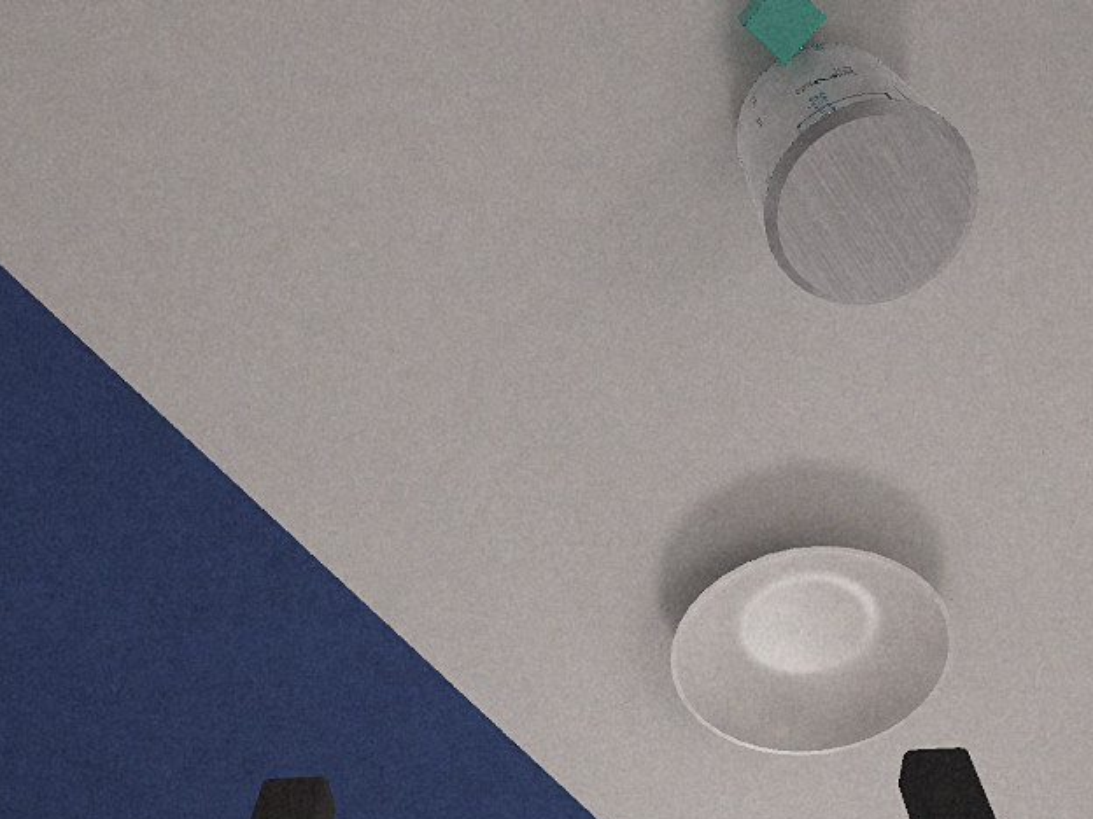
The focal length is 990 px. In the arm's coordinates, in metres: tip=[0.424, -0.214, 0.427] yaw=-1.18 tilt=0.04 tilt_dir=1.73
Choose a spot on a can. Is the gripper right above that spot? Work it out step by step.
Can: pixel (853, 175)
Where the gripper would land: (623, 122)
Gap right in the picture ≈ 0.078 m
Gap up in the picture ≈ 0.007 m (measured in the arm's xy plane; from this camera angle, the point appears below the landing spot)
Picture right, in the arm's axes = (cos(yaw), sin(yaw)) = (cos(-1.18), sin(-1.18)) = (0.381, -0.925)
Picture up, in the arm's axes = (-sin(yaw), cos(yaw)) = (0.925, 0.381)
Move = gap right · picture right + gap up · picture up = 0.078 · (0.381, -0.925) + 0.007 · (0.925, 0.381) = (0.036, -0.069) m
Target = tip + move = (0.424, -0.214) + (0.036, -0.069) = (0.460, -0.283) m
Length of the move = √(0.036² + (-0.069)²) = 0.078 m
Lined up (within 0.02 m)? 0.078 ≥ 0.02, so no
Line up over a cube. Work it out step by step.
Cube: pixel (782, 25)
Where the gripper would land: (623, 122)
Gap right in the picture ≈ 0.064 m
Gap up in the picture ≈ 0.042 m
Picture right, in the arm's axes = (cos(yaw), sin(yaw)) = (cos(-1.18), sin(-1.18)) = (0.381, -0.925)
Picture up, in the arm's axes = (-sin(yaw), cos(yaw)) = (0.925, 0.381)
Move = gap right · picture right + gap up · picture up = 0.064 · (0.381, -0.925) + 0.042 · (0.925, 0.381) = (0.063, -0.043) m
Target = tip + move = (0.424, -0.214) + (0.063, -0.043) = (0.487, -0.257) m
Length of the move = √(0.063² + (-0.043)²) = 0.076 m
Lined up before moving (within 0.02 m)? 0.076 ≥ 0.02, so no
